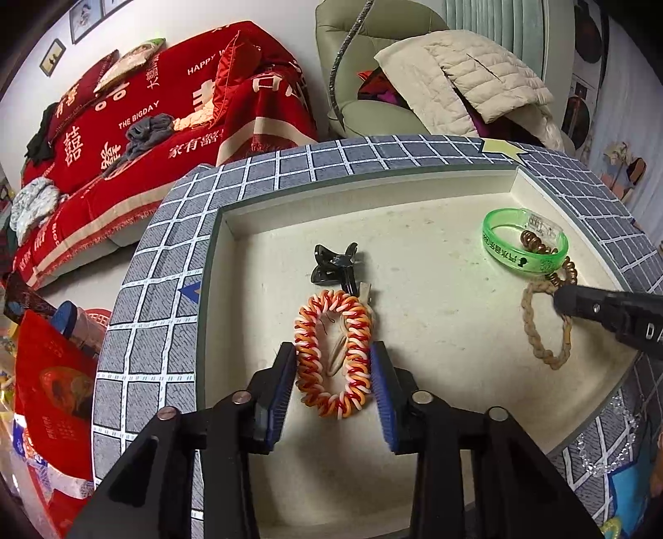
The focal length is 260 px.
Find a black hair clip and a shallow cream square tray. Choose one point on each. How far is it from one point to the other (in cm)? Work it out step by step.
Black hair clip: pixel (335, 268), depth ≈ 15.0 cm
Shallow cream square tray: pixel (445, 302), depth ≈ 14.6 cm
Offset in the image plane ≈ 7.1 cm
Depth offset = 15.0 - 14.6 = 0.4 cm
Total distance = √(offset in the image plane² + depth offset²) = √(7.1² + 0.4²) = 7.1 cm
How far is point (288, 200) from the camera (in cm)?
18.6
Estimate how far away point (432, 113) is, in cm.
47.5
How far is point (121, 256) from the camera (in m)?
1.050
